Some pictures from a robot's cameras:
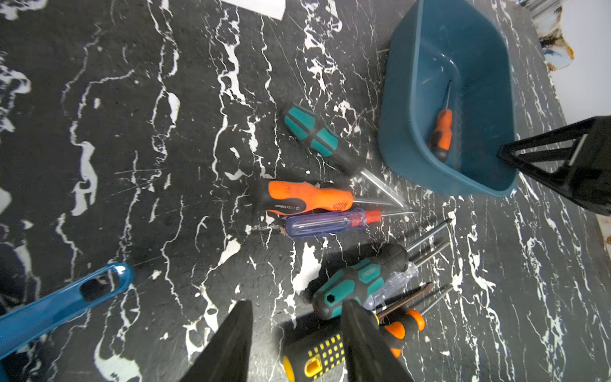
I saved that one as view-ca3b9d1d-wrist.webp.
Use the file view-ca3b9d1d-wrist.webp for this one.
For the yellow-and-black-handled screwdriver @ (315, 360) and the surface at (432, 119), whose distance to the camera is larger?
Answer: The surface at (432, 119).
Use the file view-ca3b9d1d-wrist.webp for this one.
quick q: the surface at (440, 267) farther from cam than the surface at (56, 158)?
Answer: Yes.
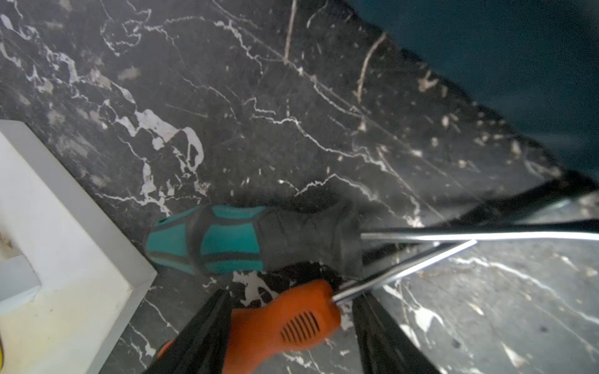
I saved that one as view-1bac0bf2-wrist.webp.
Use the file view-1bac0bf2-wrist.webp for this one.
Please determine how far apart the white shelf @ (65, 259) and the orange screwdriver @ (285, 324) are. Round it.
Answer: Approximately 5 inches.
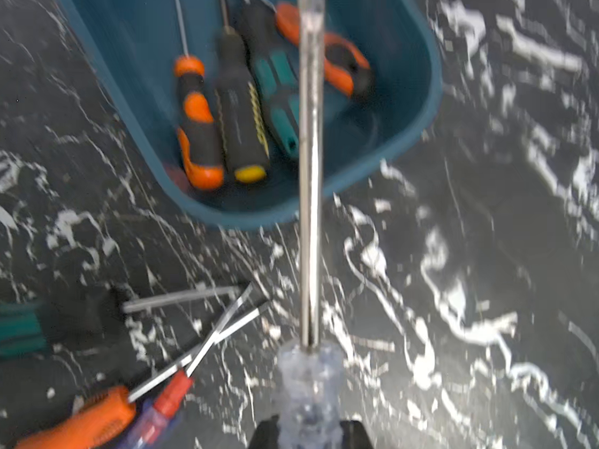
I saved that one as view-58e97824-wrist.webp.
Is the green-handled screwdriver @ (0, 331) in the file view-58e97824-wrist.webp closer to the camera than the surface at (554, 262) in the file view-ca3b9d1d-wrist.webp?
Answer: Yes.
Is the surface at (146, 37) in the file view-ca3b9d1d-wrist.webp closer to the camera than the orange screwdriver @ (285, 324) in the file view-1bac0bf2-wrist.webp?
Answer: No.
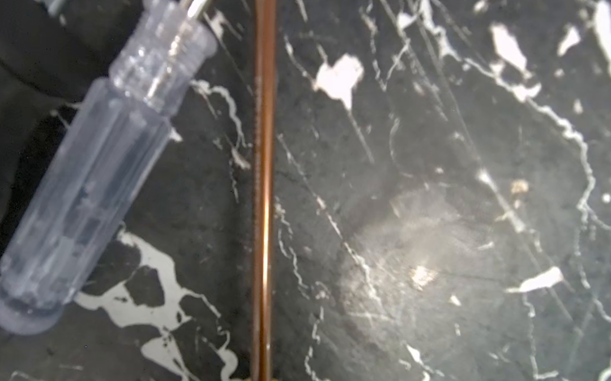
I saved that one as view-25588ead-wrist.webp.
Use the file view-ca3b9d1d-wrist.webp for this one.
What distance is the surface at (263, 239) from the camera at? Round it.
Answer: Approximately 8 inches.
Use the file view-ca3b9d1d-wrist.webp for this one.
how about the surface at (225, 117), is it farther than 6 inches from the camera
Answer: Yes.
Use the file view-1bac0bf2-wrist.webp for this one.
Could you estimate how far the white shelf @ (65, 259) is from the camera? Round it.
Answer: Approximately 4 inches.
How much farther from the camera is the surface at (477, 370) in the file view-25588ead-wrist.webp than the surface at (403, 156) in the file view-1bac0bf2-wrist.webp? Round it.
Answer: 1 inch.
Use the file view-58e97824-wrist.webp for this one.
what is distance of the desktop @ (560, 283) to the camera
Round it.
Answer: Approximately 10 inches.
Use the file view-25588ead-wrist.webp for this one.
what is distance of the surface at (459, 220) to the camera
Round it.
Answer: Approximately 4 inches.
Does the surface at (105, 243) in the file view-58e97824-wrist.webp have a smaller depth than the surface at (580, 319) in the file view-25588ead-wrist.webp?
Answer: No.
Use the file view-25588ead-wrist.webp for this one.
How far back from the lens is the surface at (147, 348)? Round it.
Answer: Approximately 4 inches.
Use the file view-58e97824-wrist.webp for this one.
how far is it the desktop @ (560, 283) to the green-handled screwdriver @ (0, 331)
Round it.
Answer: Approximately 14 inches.
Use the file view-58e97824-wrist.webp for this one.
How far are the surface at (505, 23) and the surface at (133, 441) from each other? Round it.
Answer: Approximately 15 inches.
